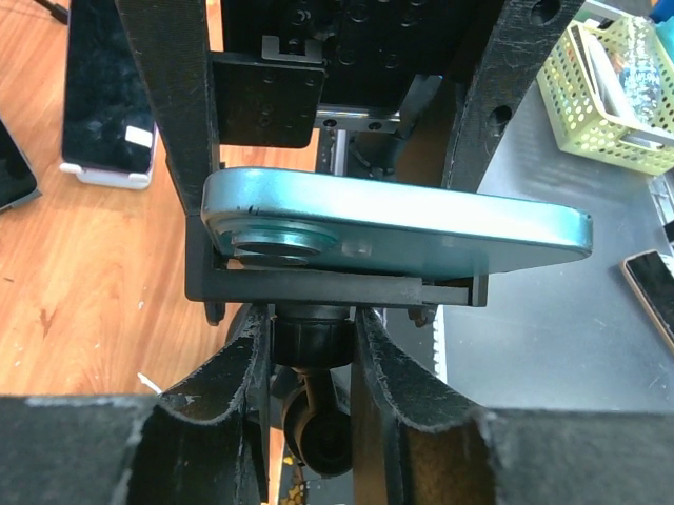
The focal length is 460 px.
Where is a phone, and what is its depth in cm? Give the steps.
Position in the image: (285, 218)
Edge pixels: (201, 212), (590, 244)
Size in pixels = sqrt((590 - 201)^2 + (244 - 212)^2) = 390 px
True size: about 7.3 cm
Depth = focal length * true size / size in pixels = 460 * 7.3 / 390 = 8.6 cm
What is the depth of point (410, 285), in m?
0.124
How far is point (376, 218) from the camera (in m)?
0.080
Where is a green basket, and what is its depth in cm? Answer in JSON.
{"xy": [596, 136], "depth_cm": 64.3}
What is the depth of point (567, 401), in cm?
47.4
